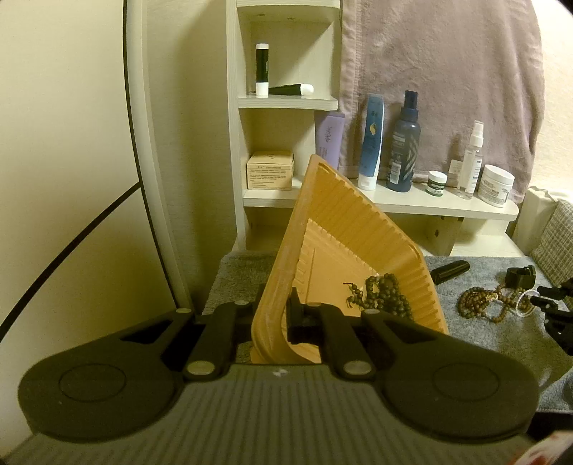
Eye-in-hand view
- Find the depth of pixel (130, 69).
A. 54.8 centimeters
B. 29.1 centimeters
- B.
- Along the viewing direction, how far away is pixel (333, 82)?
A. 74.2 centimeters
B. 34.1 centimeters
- B.
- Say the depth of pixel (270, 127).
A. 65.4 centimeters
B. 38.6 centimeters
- B.
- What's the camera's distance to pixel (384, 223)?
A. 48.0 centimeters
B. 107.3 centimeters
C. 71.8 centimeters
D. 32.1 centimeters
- D.
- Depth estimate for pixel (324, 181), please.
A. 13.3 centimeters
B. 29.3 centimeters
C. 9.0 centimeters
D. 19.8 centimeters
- B.
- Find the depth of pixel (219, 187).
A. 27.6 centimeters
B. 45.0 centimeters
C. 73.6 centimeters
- B.
